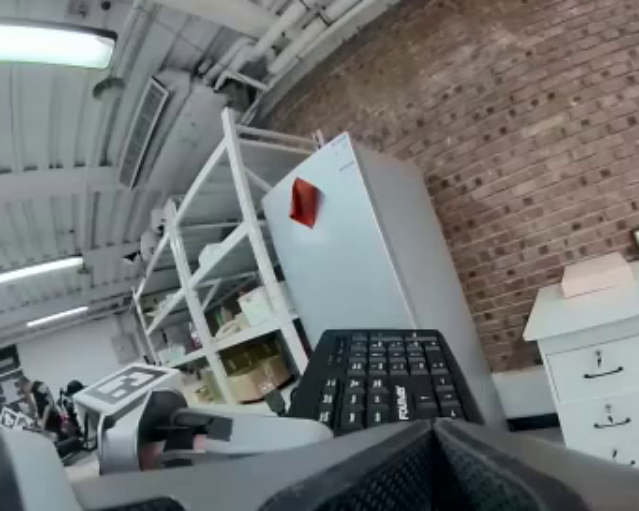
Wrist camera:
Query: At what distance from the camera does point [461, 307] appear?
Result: approximately 114.2cm
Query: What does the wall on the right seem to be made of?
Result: It seems to be made of brick.
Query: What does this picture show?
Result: A tilted view of an indoor workspace shows a black keyboard near a gripper, with a tall pale cabinet or fridge, white shelving and a set of drawers behind it.
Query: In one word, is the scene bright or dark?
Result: Bright
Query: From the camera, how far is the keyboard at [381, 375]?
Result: approximately 24.3cm
